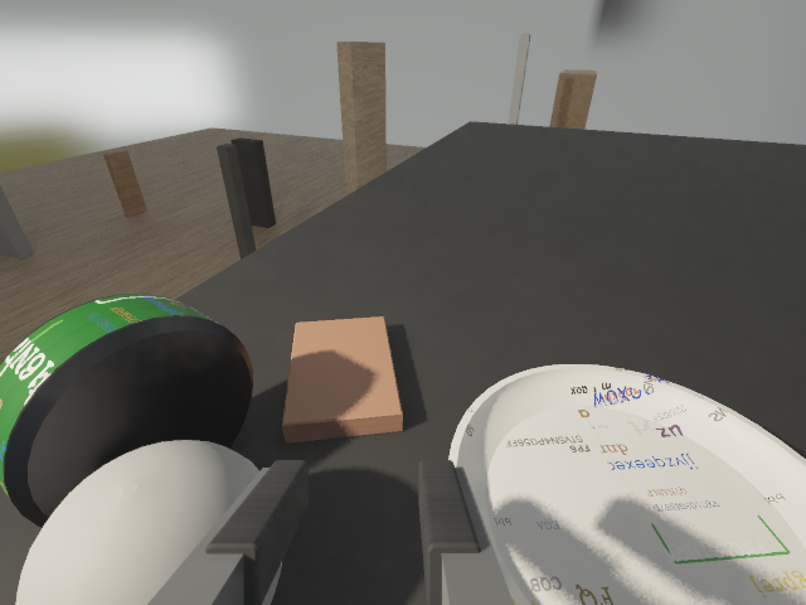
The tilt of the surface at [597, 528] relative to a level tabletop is 0°.
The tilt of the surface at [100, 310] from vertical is 88°.
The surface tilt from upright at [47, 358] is 65°.
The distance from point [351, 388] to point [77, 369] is 12 cm.
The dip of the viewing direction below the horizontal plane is 32°.
